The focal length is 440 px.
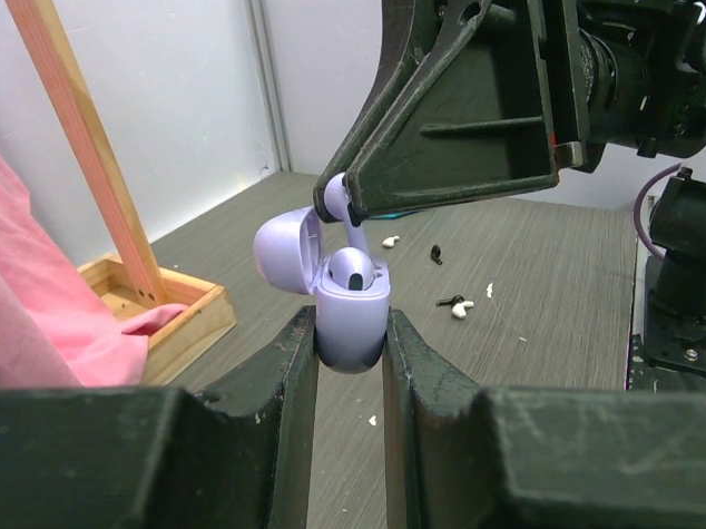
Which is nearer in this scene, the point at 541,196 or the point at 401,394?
the point at 401,394

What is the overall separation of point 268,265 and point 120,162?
69.6 cm

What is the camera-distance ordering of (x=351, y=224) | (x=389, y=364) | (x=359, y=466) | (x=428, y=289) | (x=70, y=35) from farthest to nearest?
1. (x=70, y=35)
2. (x=428, y=289)
3. (x=359, y=466)
4. (x=351, y=224)
5. (x=389, y=364)

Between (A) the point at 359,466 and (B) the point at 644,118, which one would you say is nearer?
(B) the point at 644,118

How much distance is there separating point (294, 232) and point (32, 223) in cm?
45.8

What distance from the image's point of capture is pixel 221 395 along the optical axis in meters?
0.074

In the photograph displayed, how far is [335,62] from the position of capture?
0.848 m

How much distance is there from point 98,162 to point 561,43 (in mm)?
439

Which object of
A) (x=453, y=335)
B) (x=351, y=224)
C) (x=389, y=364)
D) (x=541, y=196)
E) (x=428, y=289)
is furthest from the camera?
(x=541, y=196)

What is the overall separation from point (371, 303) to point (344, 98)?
0.838 m

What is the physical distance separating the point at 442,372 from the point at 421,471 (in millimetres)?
31

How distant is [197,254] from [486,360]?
1.534ft

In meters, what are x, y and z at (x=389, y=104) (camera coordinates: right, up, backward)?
(0.013, 0.057, -0.156)

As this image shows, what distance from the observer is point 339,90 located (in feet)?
2.874

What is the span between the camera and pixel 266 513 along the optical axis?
7.2 centimetres

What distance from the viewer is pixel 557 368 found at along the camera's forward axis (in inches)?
16.46

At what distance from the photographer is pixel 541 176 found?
0.509 ft

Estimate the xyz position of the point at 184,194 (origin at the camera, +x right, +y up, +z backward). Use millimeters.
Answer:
(-315, 131, -814)

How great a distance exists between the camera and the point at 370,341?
0.386 feet

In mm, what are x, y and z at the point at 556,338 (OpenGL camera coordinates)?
(213, -77, -454)

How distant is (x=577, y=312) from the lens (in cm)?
48.5

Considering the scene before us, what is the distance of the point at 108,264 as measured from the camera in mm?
592

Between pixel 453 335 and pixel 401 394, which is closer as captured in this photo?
pixel 401 394
